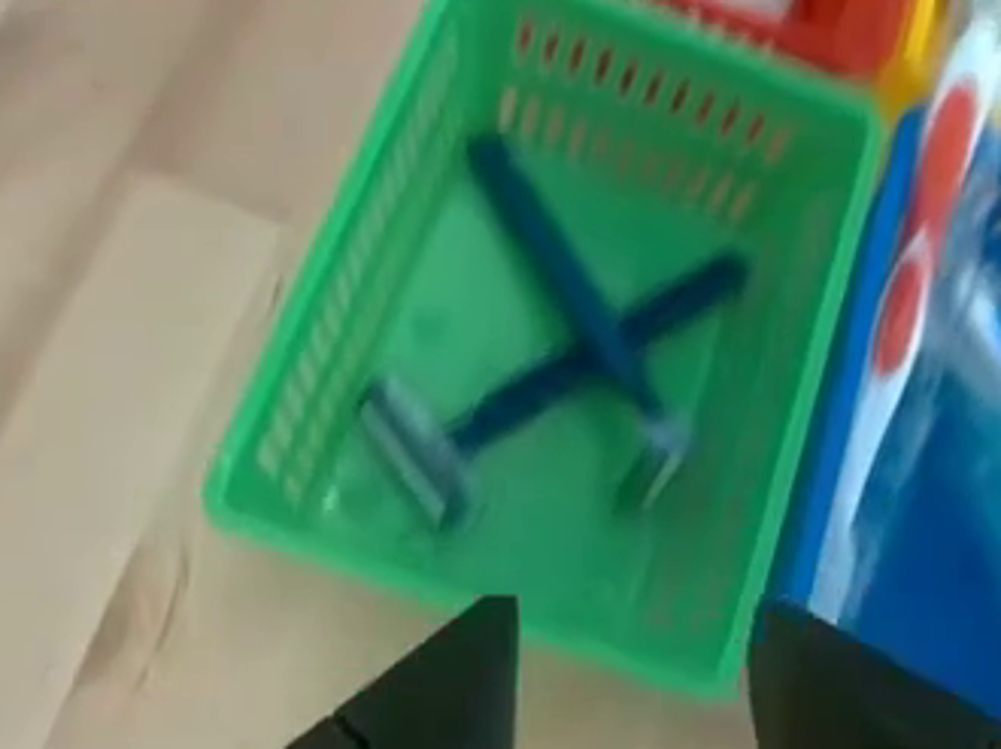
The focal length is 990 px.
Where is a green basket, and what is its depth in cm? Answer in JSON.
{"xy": [696, 153], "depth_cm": 26.5}
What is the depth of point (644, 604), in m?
0.248
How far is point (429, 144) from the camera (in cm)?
24.4
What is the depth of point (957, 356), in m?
0.244
